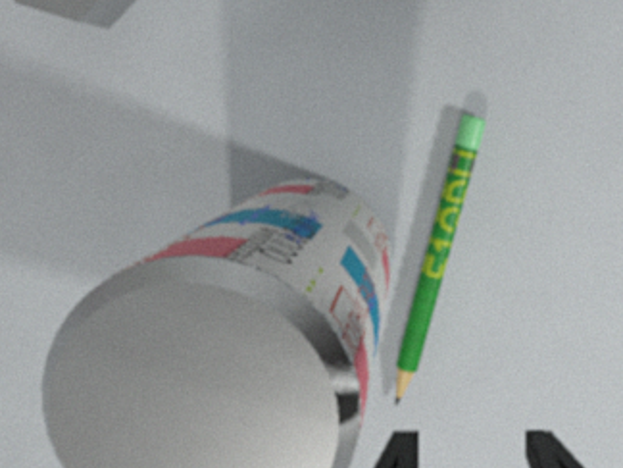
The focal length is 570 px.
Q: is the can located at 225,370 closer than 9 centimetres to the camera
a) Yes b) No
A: b
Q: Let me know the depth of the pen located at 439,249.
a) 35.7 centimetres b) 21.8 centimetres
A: b
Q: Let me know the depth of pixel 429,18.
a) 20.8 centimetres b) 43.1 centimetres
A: a
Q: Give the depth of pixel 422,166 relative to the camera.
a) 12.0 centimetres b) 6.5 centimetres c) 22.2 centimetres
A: c
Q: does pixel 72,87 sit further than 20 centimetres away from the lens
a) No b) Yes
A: b
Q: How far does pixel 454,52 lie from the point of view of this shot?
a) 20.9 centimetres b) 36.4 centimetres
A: a
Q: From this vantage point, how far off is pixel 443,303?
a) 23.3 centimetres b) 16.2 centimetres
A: a
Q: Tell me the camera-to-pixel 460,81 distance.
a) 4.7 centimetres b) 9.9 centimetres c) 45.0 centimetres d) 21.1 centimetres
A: d
